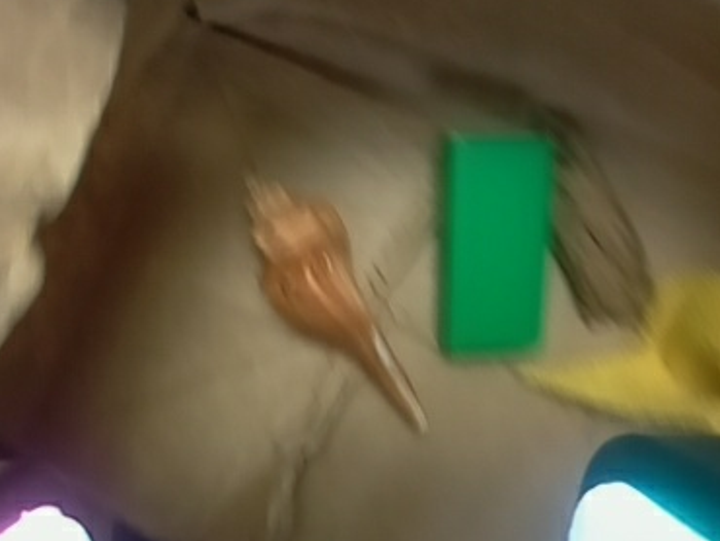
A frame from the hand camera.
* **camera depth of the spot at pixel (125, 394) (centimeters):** 19.6
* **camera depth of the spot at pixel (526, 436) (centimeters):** 19.9
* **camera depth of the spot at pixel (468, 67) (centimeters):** 19.4
